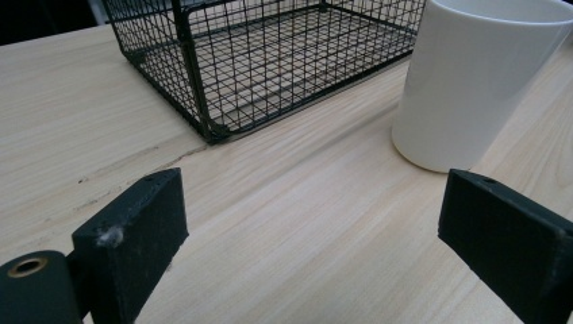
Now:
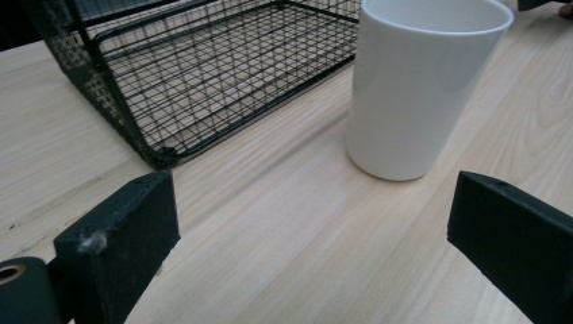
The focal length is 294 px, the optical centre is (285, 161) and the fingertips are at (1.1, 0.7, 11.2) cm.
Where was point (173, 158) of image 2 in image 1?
[228, 133]
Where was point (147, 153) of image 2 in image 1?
[207, 126]
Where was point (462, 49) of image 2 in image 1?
[529, 39]
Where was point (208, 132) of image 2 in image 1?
[259, 114]
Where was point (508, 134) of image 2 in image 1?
[554, 140]
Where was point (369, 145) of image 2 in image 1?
[418, 134]
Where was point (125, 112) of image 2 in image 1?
[197, 85]
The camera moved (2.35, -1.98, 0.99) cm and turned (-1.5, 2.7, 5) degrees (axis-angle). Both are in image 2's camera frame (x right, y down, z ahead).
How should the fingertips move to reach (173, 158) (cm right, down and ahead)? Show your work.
Match in image 1: (228, 133)
Lens distortion: small
With the camera's turn undone = (228, 133) rotated by (1.5, -2.7, -5) degrees = (211, 131)
Shift in x = 211 − 173 = 38 px
Pixels from centre = 211 − 285 = -74 px
Depth = (focal length × move right − pixels from centre × move ahead) / shift = (294 × 2.35 − (-74) × 0.99) / 38 = (690.9 − (-73.26)) / 38 = 764.16 / 38 = 20.1 cm
Right of the camera = (x − centre x) × depth / focal length = (173 − 285) × 20.1 / 294 = -7.7 cm
Down from the camera = (y − centre y) × depth / focal length = (158 − 161) × 20.1 / 294 = -0.2 cm
From the fingertips = (right, down, depth) − fingertips = (-7.7, -0.2, 20.1) − (1.1, 0.7, 11.2) = (-8.8, -0.9, 8.9) cm
Is that point where the fingertips would close? no
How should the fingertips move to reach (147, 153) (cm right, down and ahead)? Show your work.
Match in image 1: (207, 126)
Lens distortion: small
With the camera's turn undone = (207, 126) rotated by (1.5, -2.7, -5) degrees = (189, 125)
Shift in x = 189 − 147 = 42 px
Pixels from centre = 189 − 285 = -96 px
Depth = (focal length × move right − pixels from centre × move ahead) / shift = (294 × 2.35 − (-96) × 0.99) / 42 = (690.9 − (-95.04)) / 42 = 785.94 / 42 = 18.7 cm
Right of the camera = (x − centre x) × depth / focal length = (147 − 285) × 18.7 / 294 = -8.8 cm
Down from the camera = (y − centre y) × depth / focal length = (153 − 161) × 18.7 / 294 = -0.5 cm
From the fingertips = (right, down, depth) − fingertips = (-8.8, -0.5, 18.7) − (1.1, 0.7, 11.2) = (-9.9, -1.2, 7.5) cm
Is that point where the fingertips would close? no
